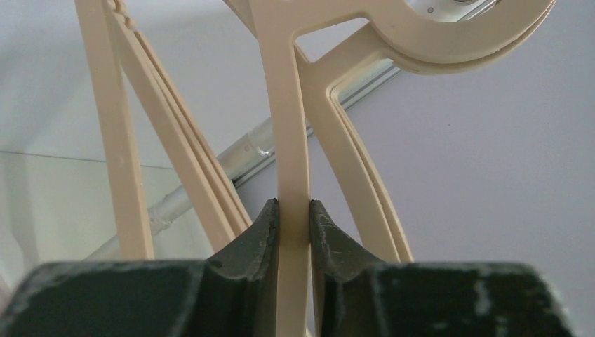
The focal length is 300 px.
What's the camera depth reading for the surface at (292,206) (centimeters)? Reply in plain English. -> The depth is 13.8cm.
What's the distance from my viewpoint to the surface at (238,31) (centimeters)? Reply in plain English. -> The camera is 44.2cm from the surface at (238,31).
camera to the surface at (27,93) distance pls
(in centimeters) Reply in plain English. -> Its depth is about 37.1cm.
